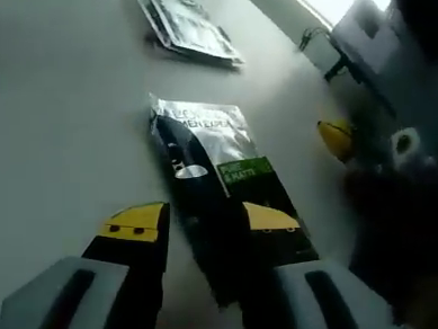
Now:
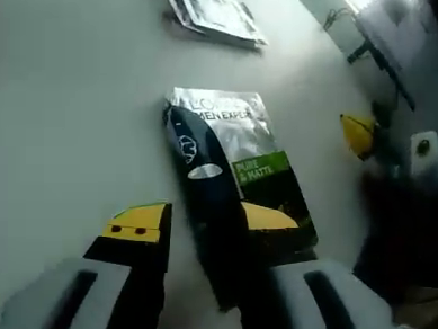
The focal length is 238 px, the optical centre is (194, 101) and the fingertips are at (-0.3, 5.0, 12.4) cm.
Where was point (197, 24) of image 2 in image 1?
[177, 45]
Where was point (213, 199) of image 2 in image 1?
[204, 199]
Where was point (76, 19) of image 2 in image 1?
[66, 40]
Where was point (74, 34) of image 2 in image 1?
[65, 53]
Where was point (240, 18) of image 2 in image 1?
[217, 40]
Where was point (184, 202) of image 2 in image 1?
[174, 201]
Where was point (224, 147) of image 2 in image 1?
[208, 151]
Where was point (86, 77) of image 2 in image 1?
[76, 90]
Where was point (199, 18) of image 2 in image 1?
[179, 40]
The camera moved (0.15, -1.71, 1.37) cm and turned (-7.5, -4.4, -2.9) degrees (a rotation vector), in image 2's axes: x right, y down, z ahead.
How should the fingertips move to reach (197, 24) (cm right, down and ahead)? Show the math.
Match in image 1: (177, 45)
Lens distortion: too large to triangulate
Depth ≈ 24.1 cm
Right of the camera ≈ 0.4 cm
Down from the camera ≈ -8.1 cm
From the fingertips = (right, down, depth) - fingertips = (0.4, -8.1, 24.1) - (-0.3, 5.0, 12.4) = (0.7, -13.1, 11.7) cm
Is that point where the fingertips would close? no
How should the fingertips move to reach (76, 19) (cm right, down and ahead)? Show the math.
Match in image 1: (66, 40)
Lens distortion: too large to triangulate
Depth ≈ 16.7 cm
Right of the camera ≈ -9.5 cm
Down from the camera ≈ -6.5 cm
From the fingertips = (right, down, depth) - fingertips = (-9.5, -6.5, 16.7) - (-0.3, 5.0, 12.4) = (-9.2, -11.5, 4.3) cm
Is that point where the fingertips would close? no
